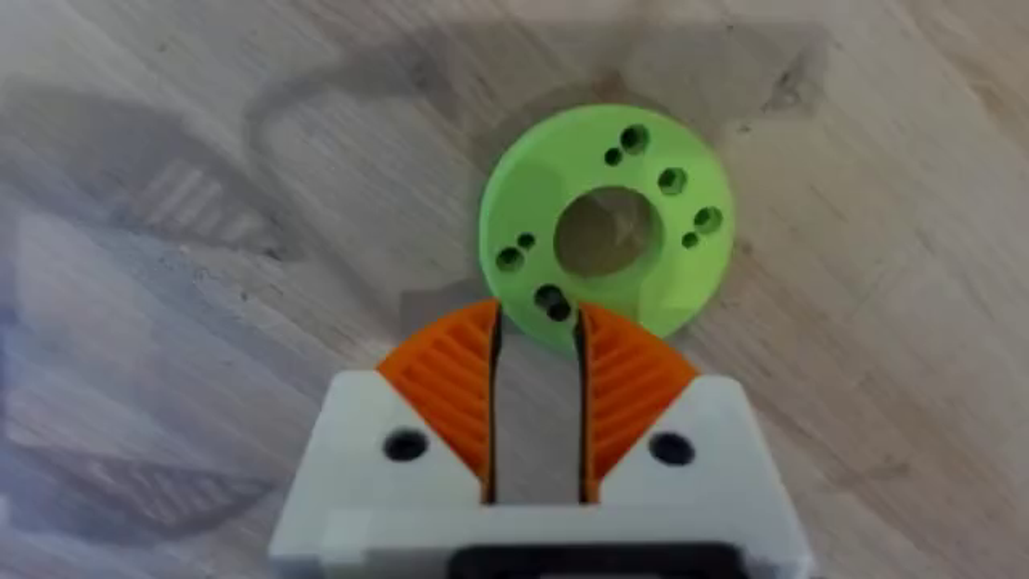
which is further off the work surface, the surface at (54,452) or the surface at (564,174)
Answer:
the surface at (564,174)
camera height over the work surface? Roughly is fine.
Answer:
21cm
